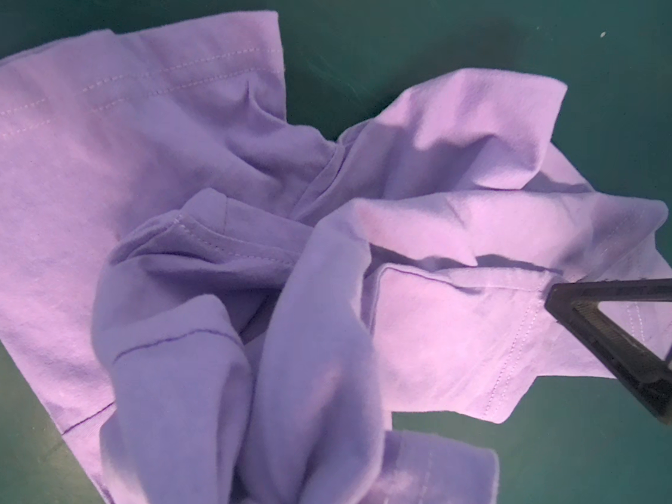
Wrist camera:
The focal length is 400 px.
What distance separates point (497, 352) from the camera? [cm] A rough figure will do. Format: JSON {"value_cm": 26}
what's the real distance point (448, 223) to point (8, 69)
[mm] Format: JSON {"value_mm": 195}
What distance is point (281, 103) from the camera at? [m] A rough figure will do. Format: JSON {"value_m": 0.18}
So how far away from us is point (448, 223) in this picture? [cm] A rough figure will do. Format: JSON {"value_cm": 20}
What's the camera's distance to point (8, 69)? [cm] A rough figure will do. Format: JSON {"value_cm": 14}
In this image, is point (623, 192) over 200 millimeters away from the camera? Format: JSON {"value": true}
